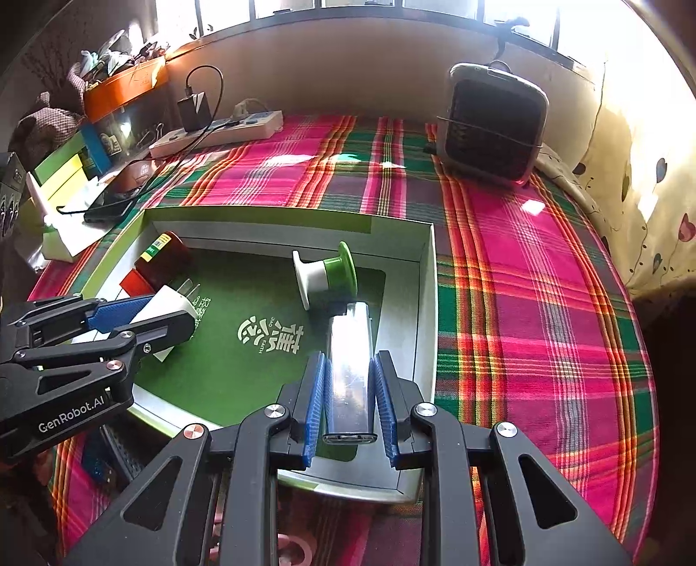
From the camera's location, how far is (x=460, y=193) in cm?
23.7

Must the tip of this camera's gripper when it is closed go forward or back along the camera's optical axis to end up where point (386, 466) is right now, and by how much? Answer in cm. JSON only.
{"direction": "back", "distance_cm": 2.3}

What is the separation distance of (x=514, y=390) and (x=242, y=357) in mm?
159

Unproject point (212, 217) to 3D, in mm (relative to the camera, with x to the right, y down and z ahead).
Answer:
(-101, -57, 179)

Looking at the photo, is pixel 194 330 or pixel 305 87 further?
pixel 305 87

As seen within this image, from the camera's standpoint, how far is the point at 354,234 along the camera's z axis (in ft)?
0.56

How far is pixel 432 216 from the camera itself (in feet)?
0.71

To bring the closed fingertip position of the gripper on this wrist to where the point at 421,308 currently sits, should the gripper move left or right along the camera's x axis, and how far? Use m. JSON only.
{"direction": "right", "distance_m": 0.042}

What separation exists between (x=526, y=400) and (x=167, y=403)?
20.9cm

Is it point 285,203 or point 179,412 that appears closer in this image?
point 179,412

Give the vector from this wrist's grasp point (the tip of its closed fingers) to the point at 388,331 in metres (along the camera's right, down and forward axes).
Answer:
(0.023, -0.014, 0.021)

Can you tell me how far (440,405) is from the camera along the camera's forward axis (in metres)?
0.12

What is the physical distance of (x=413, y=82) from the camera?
341 millimetres

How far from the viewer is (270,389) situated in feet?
0.43

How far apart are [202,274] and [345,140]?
0.846 feet

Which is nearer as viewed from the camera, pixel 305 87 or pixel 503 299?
pixel 503 299

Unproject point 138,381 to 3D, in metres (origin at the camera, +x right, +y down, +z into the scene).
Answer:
(-0.133, 0.057, 0.127)

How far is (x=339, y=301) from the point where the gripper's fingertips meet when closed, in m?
0.04

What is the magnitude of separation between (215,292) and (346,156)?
0.686ft

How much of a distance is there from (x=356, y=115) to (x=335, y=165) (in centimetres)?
22.0

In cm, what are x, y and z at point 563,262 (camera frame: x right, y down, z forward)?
(20.1, -2.8, 18.6)

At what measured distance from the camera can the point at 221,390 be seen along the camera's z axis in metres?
0.13

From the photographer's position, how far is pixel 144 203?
255mm

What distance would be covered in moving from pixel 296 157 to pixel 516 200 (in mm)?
260

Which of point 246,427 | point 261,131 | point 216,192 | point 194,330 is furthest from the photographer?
point 261,131

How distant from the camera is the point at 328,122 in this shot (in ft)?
1.22

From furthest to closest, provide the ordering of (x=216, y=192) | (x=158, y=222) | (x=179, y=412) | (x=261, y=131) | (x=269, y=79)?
(x=269, y=79)
(x=261, y=131)
(x=216, y=192)
(x=158, y=222)
(x=179, y=412)
